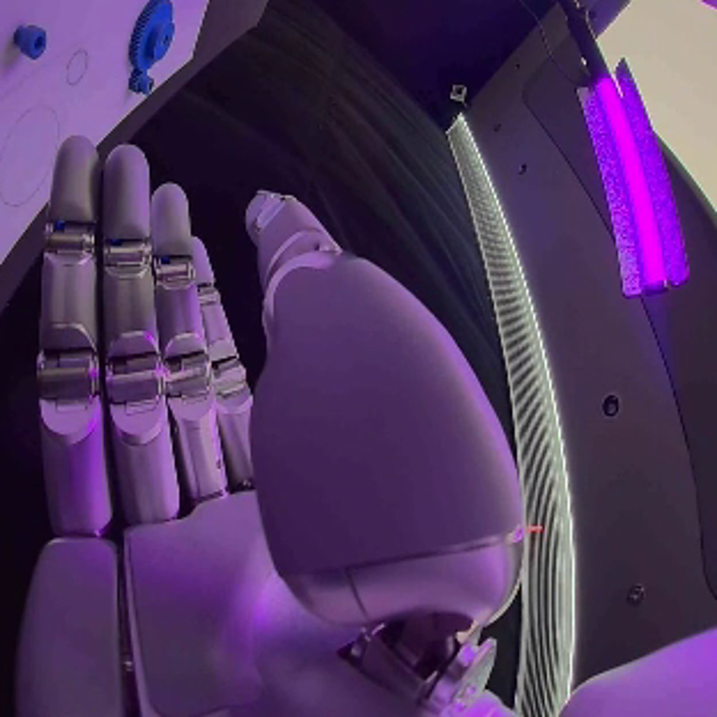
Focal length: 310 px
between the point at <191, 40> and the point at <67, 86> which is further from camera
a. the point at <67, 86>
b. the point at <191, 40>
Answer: b
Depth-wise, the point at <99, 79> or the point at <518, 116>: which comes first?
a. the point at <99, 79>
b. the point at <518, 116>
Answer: a
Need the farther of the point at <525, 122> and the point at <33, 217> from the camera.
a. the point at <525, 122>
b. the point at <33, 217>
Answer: a
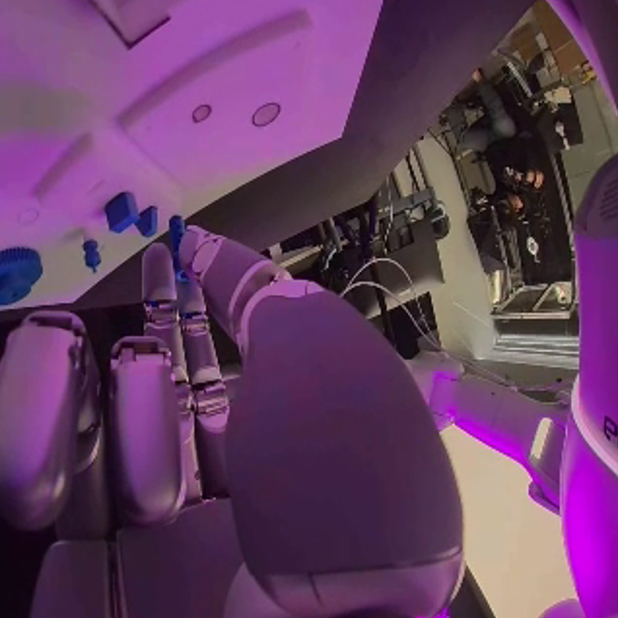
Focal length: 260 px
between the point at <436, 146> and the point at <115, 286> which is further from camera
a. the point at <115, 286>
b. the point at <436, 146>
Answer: b
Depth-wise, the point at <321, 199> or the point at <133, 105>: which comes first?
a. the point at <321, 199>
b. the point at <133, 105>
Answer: b
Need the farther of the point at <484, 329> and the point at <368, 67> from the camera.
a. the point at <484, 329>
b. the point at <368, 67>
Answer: a
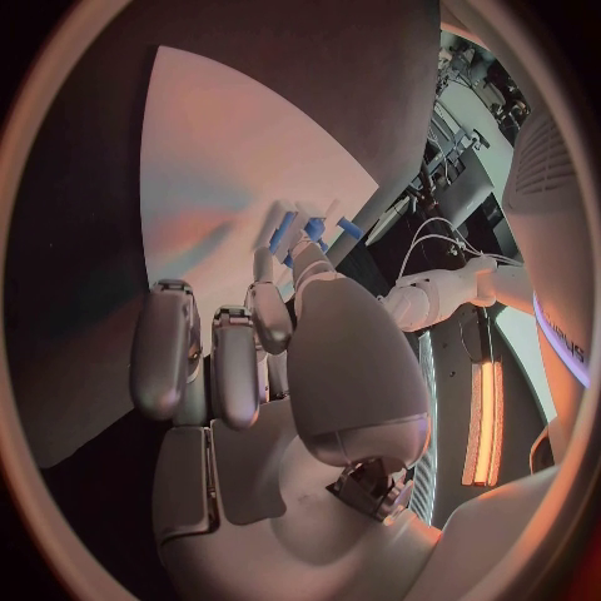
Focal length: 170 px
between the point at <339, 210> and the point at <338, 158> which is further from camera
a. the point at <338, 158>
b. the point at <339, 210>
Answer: b
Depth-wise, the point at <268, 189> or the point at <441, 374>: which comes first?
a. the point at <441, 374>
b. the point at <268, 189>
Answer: b
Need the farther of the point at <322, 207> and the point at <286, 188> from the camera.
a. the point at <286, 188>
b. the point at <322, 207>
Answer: b
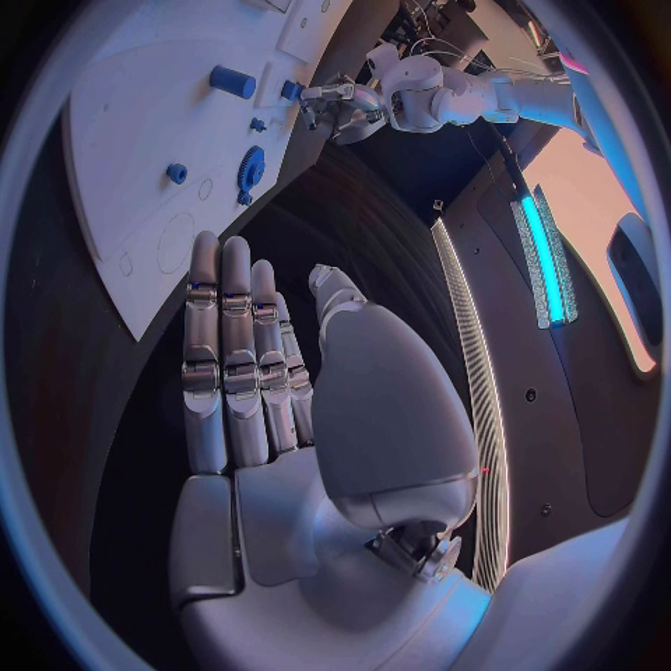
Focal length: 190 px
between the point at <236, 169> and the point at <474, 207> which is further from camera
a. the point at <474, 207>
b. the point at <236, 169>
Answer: a
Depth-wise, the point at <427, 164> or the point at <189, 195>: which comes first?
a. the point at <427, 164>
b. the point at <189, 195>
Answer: b
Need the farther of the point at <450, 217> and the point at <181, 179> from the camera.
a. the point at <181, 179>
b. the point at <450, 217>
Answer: b
